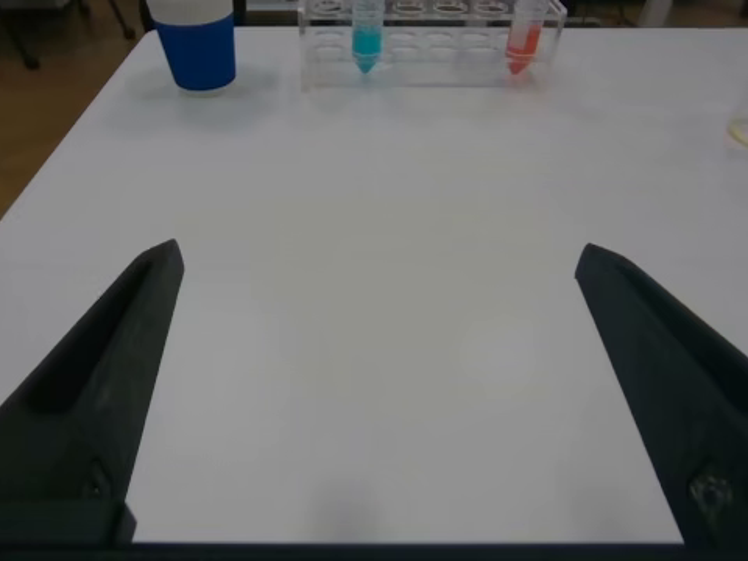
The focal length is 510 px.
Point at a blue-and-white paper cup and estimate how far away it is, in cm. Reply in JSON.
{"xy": [195, 22], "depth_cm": 42.3}
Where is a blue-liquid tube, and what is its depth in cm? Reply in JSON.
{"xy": [365, 41], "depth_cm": 45.7}
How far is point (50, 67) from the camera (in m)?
2.219
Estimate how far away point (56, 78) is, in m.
2.142
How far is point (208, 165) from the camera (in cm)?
39.7
